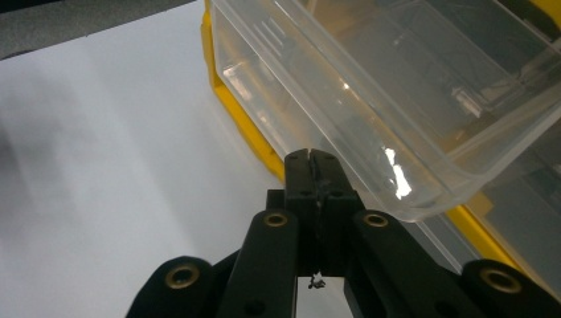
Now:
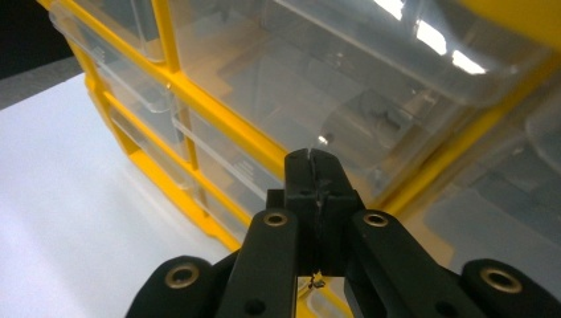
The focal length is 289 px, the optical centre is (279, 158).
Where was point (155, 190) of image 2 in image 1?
[230, 122]
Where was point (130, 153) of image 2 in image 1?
[216, 86]
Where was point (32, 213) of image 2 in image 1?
[133, 118]
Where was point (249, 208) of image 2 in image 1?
hidden
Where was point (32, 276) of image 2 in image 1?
[131, 166]
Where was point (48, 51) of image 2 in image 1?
out of view
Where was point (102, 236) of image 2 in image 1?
[184, 149]
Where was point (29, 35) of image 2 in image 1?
out of view
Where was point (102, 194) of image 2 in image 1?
[187, 115]
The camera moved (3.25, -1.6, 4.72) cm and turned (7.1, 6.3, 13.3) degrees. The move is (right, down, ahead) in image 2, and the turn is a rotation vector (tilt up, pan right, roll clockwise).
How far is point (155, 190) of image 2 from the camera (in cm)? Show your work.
Same point in image 1: (230, 122)
Lens distortion: small
Without the rotation = (230, 122) rotated by (-7.1, -6.3, -13.3) degrees = (194, 173)
Disparity in x = 194 - 155 = 39 px
Pixels from centre = 194 - 279 = -85 px
Depth = (focal length * move right - pixels from centre * move ahead) / disparity = (289 * 3.25 - (-85) * 4.72) / 39 = (939.25 - (-401.2)) / 39 = 1340.45 / 39 = 34.4 cm
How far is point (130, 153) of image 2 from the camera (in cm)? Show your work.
Same point in image 1: (216, 86)
Lens distortion: small
Without the rotation = (216, 86) rotated by (-7.1, -6.3, -13.3) degrees = (172, 141)
Disparity in x = 172 - 130 = 42 px
Pixels from centre = 172 - 279 = -107 px
Depth = (focal length * move right - pixels from centre * move ahead) / disparity = (289 * 3.25 - (-107) * 4.72) / 42 = (939.25 - (-505.04)) / 42 = 1444.29 / 42 = 34.4 cm
